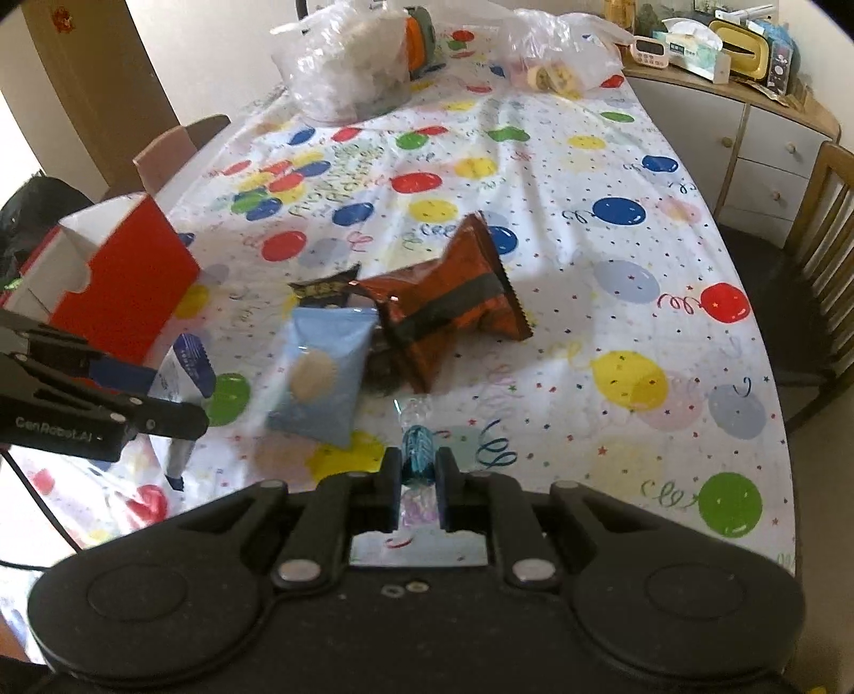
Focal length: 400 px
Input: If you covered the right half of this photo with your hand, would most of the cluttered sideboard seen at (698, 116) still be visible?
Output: no
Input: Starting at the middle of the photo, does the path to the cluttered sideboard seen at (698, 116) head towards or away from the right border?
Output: towards
